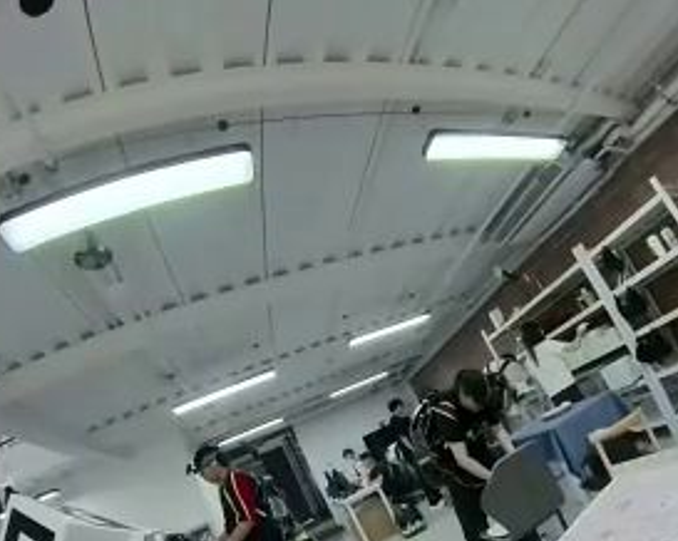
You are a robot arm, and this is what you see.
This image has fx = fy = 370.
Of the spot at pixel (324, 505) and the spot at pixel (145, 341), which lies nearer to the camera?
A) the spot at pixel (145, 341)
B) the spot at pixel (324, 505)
A) the spot at pixel (145, 341)
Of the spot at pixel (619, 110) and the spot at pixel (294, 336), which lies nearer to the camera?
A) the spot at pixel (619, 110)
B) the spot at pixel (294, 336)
A) the spot at pixel (619, 110)
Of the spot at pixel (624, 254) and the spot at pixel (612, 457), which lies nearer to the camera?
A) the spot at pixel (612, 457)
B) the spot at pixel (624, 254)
A) the spot at pixel (612, 457)
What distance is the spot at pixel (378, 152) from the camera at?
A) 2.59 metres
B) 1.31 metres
A) 2.59 metres
